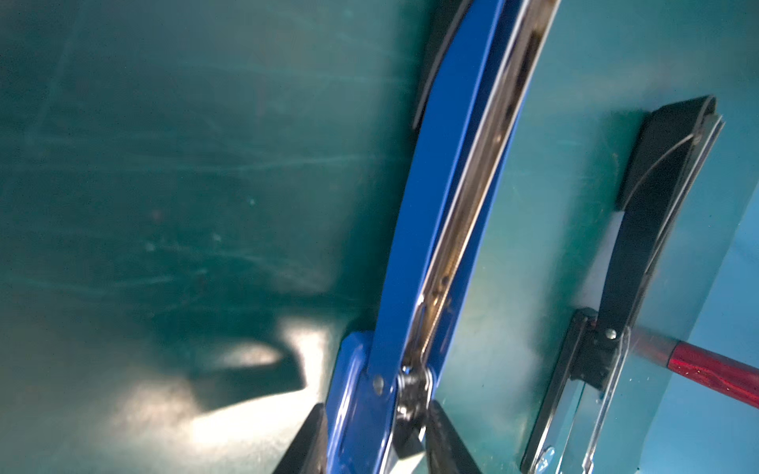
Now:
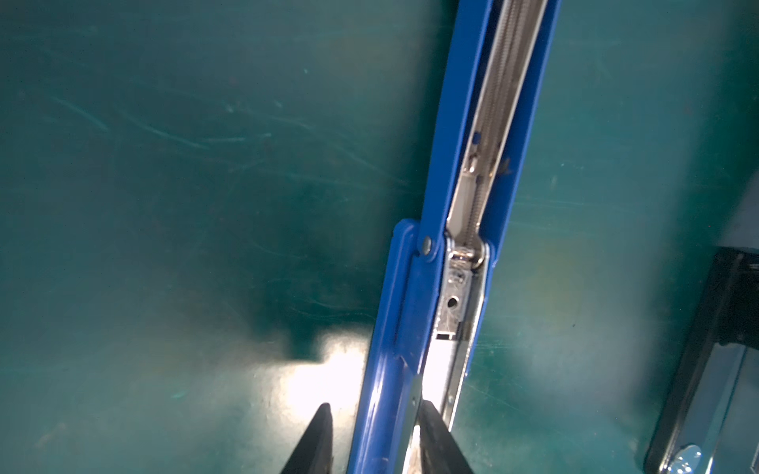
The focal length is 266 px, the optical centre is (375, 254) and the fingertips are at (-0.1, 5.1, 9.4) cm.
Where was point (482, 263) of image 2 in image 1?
[427, 389]
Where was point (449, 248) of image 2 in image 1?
[400, 385]
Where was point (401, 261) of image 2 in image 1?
[350, 380]
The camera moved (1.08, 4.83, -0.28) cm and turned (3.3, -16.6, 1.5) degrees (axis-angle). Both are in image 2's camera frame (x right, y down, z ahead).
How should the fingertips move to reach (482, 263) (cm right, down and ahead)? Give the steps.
In image 1: (427, 389)
Lens distortion: small
Corrected for the turn = (427, 389) rotated by (-3.3, 16.6, -1.5) degrees = (522, 423)
Parallax in y = 423 - 263 = 160 px
Pixels from centre = 423 - 254 = 169 px
Depth = (focal length * move down - pixels from centre * move ahead) / parallax = (266 * 4.83 - 169 * (-0.28)) / 160 = (1284.78 - (-47.32)) / 160 = 1332.1 / 160 = 8.3 cm
Right of the camera = (x - centre x) * depth / focal length = (482 - 375) * 8.3 / 266 = 3.3 cm
Down from the camera = (y - centre y) * depth / focal length = (263 - 254) * 8.3 / 266 = 0.3 cm
From the fingertips = (right, down, depth) - fingertips = (3.3, 0.3, 8.3) - (-0.1, 5.1, 9.4) = (3.4, -4.8, -1.1) cm
Between the fingers? no
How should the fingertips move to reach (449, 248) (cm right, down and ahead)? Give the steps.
In image 1: (400, 385)
Lens distortion: small
Corrected for the turn = (400, 385) rotated by (-3.3, 16.6, -1.5) degrees = (489, 414)
Parallax in y = 414 - 248 = 166 px
Pixels from centre = 414 - 254 = 160 px
Depth = (focal length * move down - pixels from centre * move ahead) / parallax = (266 * 4.83 - 160 * (-0.28)) / 166 = (1284.78 - (-44.8)) / 166 = 1329.58 / 166 = 8.0 cm
Right of the camera = (x - centre x) * depth / focal length = (449 - 375) * 8.0 / 266 = 2.2 cm
Down from the camera = (y - centre y) * depth / focal length = (248 - 254) * 8.0 / 266 = -0.2 cm
From the fingertips = (right, down, depth) - fingertips = (2.2, -0.2, 8.0) - (-0.1, 5.1, 9.4) = (2.3, -5.3, -1.4) cm
Between the fingers? no
